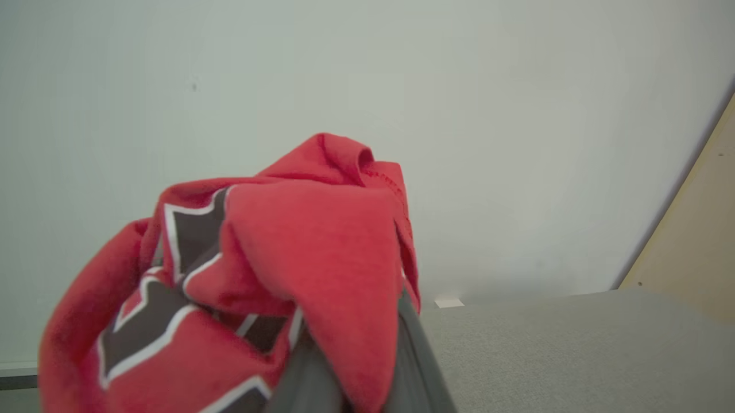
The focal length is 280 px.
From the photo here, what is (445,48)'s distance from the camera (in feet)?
1.465

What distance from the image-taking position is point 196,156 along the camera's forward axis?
42.2cm

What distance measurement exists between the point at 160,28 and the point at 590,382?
26.81 inches

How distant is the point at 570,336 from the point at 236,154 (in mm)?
563

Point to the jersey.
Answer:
(276, 258)

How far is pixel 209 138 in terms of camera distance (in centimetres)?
41.6

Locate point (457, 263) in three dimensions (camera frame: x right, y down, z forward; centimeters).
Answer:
(21.7, 8.2, 67.0)

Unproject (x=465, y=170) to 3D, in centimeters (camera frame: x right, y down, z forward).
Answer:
(19.7, -11.9, 55.9)

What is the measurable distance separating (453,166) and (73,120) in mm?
597

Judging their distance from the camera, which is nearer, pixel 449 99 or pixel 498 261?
pixel 449 99

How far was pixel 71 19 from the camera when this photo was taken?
31.3cm

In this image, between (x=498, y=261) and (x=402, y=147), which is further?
(x=498, y=261)

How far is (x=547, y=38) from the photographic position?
1.578 feet

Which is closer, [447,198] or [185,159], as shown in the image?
[185,159]

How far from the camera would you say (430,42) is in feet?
1.436

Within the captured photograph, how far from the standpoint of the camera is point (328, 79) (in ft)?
1.390

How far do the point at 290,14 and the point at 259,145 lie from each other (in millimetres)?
186

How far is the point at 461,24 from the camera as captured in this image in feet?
1.433
